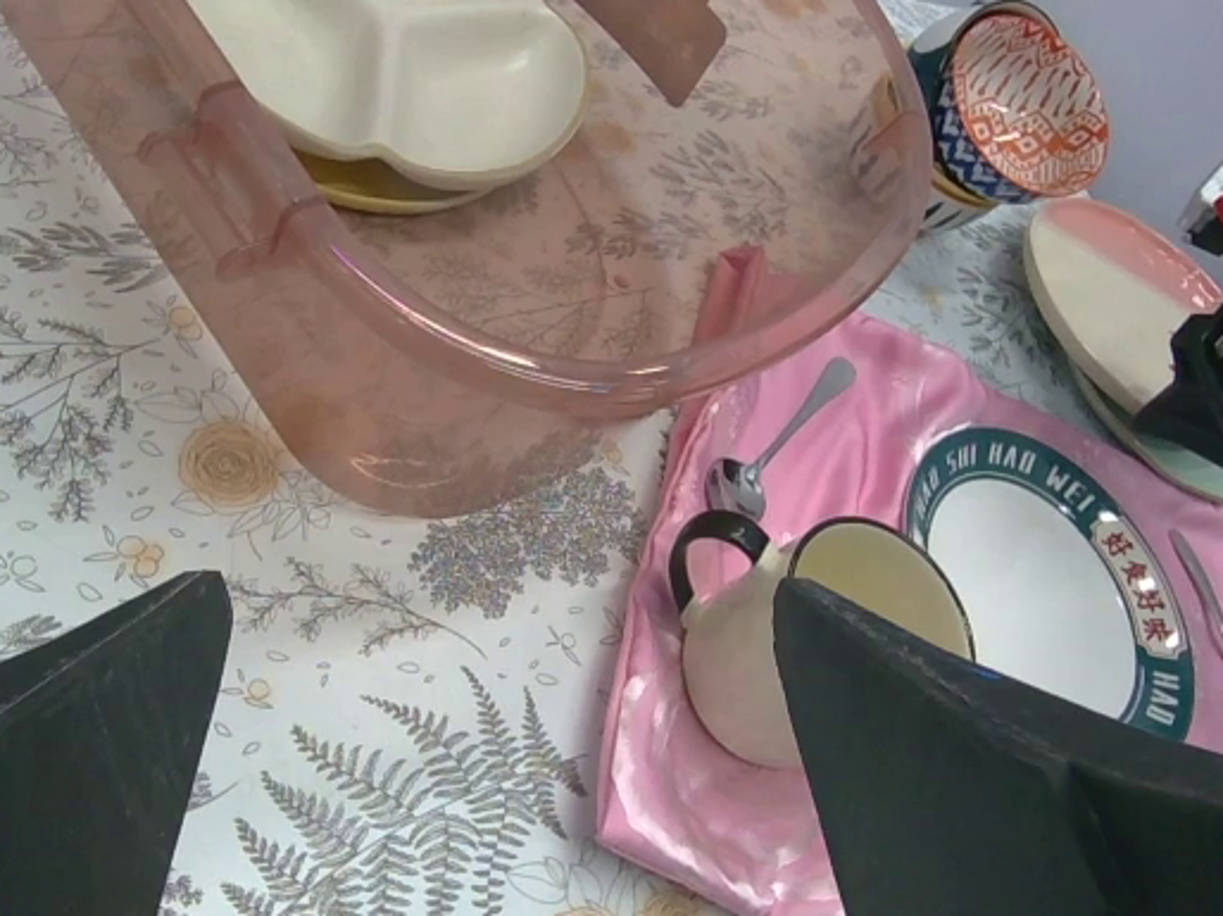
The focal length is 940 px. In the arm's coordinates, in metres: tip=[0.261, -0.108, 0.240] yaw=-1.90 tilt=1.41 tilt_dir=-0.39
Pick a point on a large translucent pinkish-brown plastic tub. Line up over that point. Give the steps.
Large translucent pinkish-brown plastic tub: at (438, 362)
Spot straight below the gripper: (261, 822)
Offset right in the picture ~ 0.008 m
Offset up in the picture ~ 0.094 m
Picture right, in the arm's axes = (cos(yaw), sin(yaw)) = (cos(-1.90), sin(-1.90)) = (-0.323, -0.946)
Picture up, in the arm's axes = (-sin(yaw), cos(yaw)) = (0.946, -0.323)
Move = offset right * picture right + offset up * picture up = 0.008 * (-0.323, -0.946) + 0.094 * (0.946, -0.323) = (0.086, -0.038) m
New position = tip + move = (0.261, -0.108) + (0.086, -0.038) = (0.347, -0.146) m
Distance to move = sqrt(0.086**2 + (-0.038)**2) = 0.094 m
Lined up before the move (within 0.02 m)? 0.094 >= 0.02, so no
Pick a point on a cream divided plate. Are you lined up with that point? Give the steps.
Cream divided plate: at (396, 34)
Spot straight below the gripper: (261, 822)
Offset right in the picture ~ 0.005 m
Offset up in the picture ~ 0.358 m
Picture right, in the arm's axes = (cos(yaw), sin(yaw)) = (cos(-1.90), sin(-1.90)) = (-0.323, -0.946)
Picture up, in the arm's axes = (-sin(yaw), cos(yaw)) = (0.946, -0.323)
Move = offset right * picture right + offset up * picture up = 0.005 * (-0.323, -0.946) + 0.358 * (0.946, -0.323) = (0.337, -0.120) m
New position = tip + move = (0.261, -0.108) + (0.337, -0.120) = (0.598, -0.228) m
Distance to move = sqrt(0.337**2 + (-0.120)**2) = 0.358 m
Lined up (within 0.02 m)? 0.358 >= 0.02, so no
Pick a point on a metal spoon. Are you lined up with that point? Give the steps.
Metal spoon: at (734, 486)
Spot straight below the gripper: (261, 822)
Offset right in the picture ~ 0.199 m
Offset up in the picture ~ 0.166 m
Picture right, in the arm's axes = (cos(yaw), sin(yaw)) = (cos(-1.90), sin(-1.90)) = (-0.323, -0.946)
Picture up, in the arm's axes = (-sin(yaw), cos(yaw)) = (0.946, -0.323)
Move = offset right * picture right + offset up * picture up = 0.199 * (-0.323, -0.946) + 0.166 * (0.946, -0.323) = (0.093, -0.242) m
New position = tip + move = (0.261, -0.108) + (0.093, -0.242) = (0.354, -0.350) m
Distance to move = sqrt(0.093**2 + (-0.242)**2) = 0.259 m
Lined up (within 0.02 m)? 0.259 >= 0.02, so no
